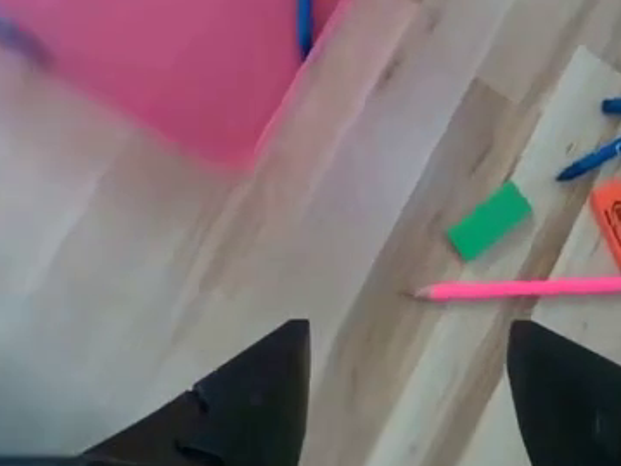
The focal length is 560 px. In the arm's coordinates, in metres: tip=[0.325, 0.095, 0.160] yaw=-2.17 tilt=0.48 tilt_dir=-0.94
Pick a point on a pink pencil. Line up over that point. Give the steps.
Pink pencil: pixel (571, 286)
Where the gripper would land: (331, 325)
Offset right in the image ~ 0.128 m
Offset up in the image ~ 0.020 m
Image right, in the arm's axes = (cos(yaw), sin(yaw)) = (cos(-2.17), sin(-2.17)) = (-0.564, -0.826)
Image up, in the arm's axes = (-sin(yaw), cos(yaw)) = (0.826, -0.564)
Move = offset right * image right + offset up * image up = 0.128 * (-0.564, -0.826) + 0.020 * (0.826, -0.564) = (-0.056, -0.117) m
Goal = tip + move = (0.325, 0.095) + (-0.056, -0.117) = (0.269, -0.022) m
Length of the move = sqrt((-0.056)**2 + (-0.117)**2) = 0.130 m
Already lined up (within 0.02 m)? 0.130 >= 0.02, so no
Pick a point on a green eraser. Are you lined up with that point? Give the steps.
Green eraser: pixel (488, 219)
Where the gripper would land: (331, 325)
Offset right in the image ~ 0.082 m
Offset up in the image ~ 0.055 m
Image right, in the arm's axes = (cos(yaw), sin(yaw)) = (cos(-2.17), sin(-2.17)) = (-0.564, -0.826)
Image up, in the arm's axes = (-sin(yaw), cos(yaw)) = (0.826, -0.564)
Move = offset right * image right + offset up * image up = 0.082 * (-0.564, -0.826) + 0.055 * (0.826, -0.564) = (-0.001, -0.099) m
Goal = tip + move = (0.325, 0.095) + (-0.001, -0.099) = (0.324, -0.004) m
Length of the move = sqrt((-0.001)**2 + (-0.099)**2) = 0.099 m
Lined up (within 0.02 m)? 0.099 >= 0.02, so no
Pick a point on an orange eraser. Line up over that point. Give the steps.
Orange eraser: pixel (620, 224)
Where the gripper would land: (331, 325)
Offset right in the image ~ 0.158 m
Offset up in the image ~ 0.053 m
Image right, in the arm's axes = (cos(yaw), sin(yaw)) = (cos(-2.17), sin(-2.17)) = (-0.564, -0.826)
Image up, in the arm's axes = (-sin(yaw), cos(yaw)) = (0.826, -0.564)
Move = offset right * image right + offset up * image up = 0.158 * (-0.564, -0.826) + 0.053 * (0.826, -0.564) = (-0.045, -0.160) m
Goal = tip + move = (0.325, 0.095) + (-0.045, -0.160) = (0.280, -0.065) m
Length of the move = sqrt((-0.045)**2 + (-0.160)**2) = 0.166 m
Already lined up (within 0.02 m)? 0.166 >= 0.02, so no
